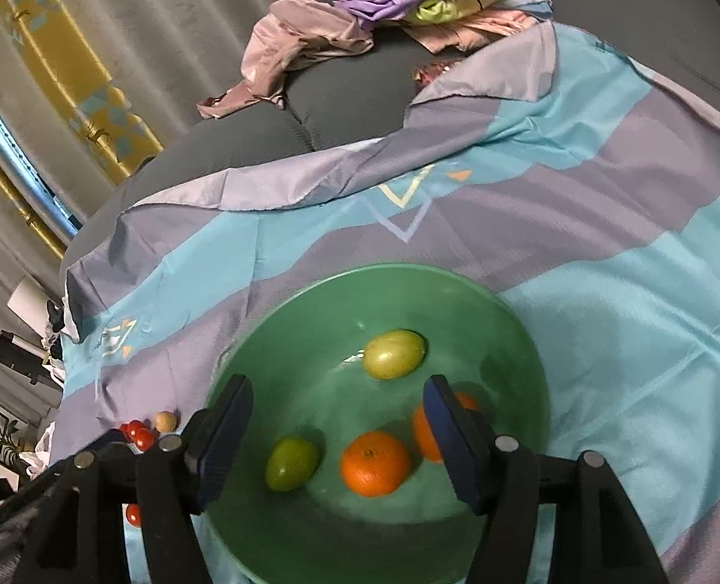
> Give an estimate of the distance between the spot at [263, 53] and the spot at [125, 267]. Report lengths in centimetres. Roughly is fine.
About 53 cm.
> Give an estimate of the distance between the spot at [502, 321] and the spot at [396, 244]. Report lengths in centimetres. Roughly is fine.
About 19 cm.
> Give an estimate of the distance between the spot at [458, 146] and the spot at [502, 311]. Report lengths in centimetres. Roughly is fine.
About 34 cm.
